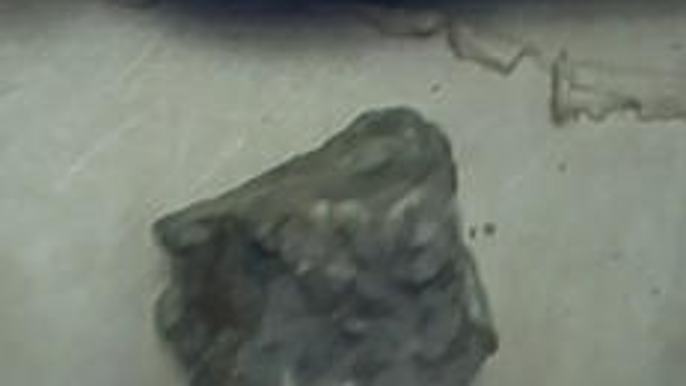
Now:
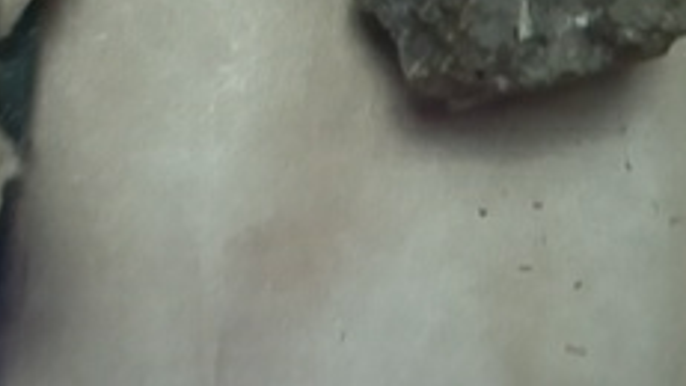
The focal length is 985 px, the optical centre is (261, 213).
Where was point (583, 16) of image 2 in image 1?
[349, 385]
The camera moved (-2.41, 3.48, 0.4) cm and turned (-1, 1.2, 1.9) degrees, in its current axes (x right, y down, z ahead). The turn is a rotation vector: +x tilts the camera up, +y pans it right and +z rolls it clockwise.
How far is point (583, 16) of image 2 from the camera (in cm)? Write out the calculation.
Match in image 1: (349, 385)
Lens distortion: small
Corrected for the turn = (349, 385) rotated by (1, -1.2, -1.9) degrees = (333, 364)
Shift in y = 364 - 16 = 348 px
Pixels from centre = 364 - 213 = 151 px
Depth = (focal length · move down - pixels from centre · move ahead) / shift = (985 · 3.48 - 151 · 0.4) / 348 = (3427.8 - 60.4) / 348 = 3367.4 / 348 = 9.7 cm
